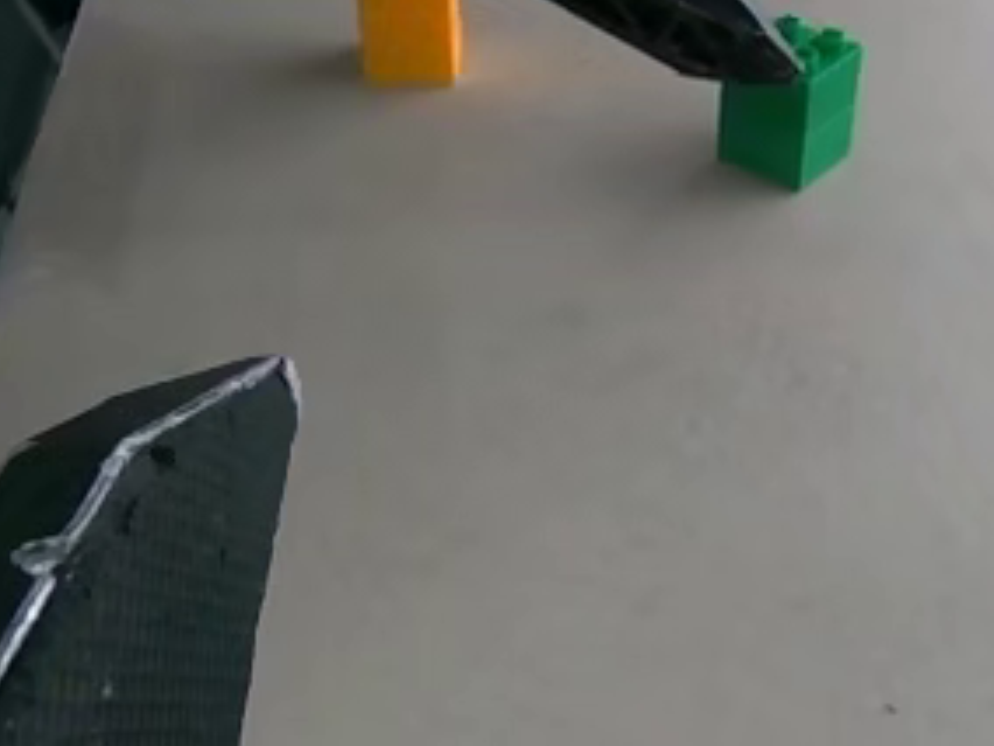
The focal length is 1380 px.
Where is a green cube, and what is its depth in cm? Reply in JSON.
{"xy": [785, 134], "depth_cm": 40.2}
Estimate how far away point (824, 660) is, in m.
0.271
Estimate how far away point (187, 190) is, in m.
0.401
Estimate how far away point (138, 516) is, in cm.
7.5
